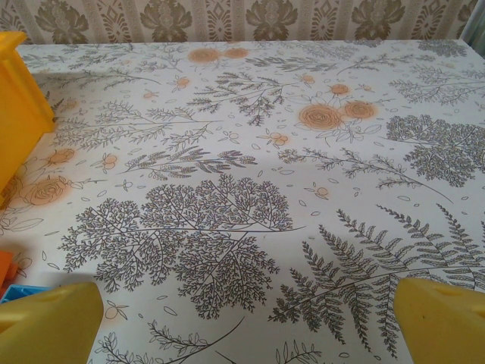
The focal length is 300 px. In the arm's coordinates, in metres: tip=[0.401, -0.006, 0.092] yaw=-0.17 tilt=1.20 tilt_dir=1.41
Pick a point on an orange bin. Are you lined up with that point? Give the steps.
Orange bin: at (26, 113)
Where the gripper would land if lowered vertically: (251, 357)
Gap right in the picture ≈ -0.183 m
Gap up in the picture ≈ 0.172 m
Picture right, in the arm's axes = (cos(yaw), sin(yaw)) = (cos(-0.17), sin(-0.17)) = (0.986, -0.169)
Picture up, in the arm's axes = (-sin(yaw), cos(yaw)) = (0.169, 0.986)
Move = gap right × picture right + gap up × picture up = -0.183 × (0.986, -0.169) + 0.172 × (0.169, 0.986) = (-0.151, 0.201) m
Goal = tip + move = (0.401, -0.006) + (-0.151, 0.201) = (0.250, 0.195) m
Distance to move = √((-0.151)² + 0.201²) = 0.251 m
Lined up (within 0.02 m)? 0.251 ≥ 0.02, so no
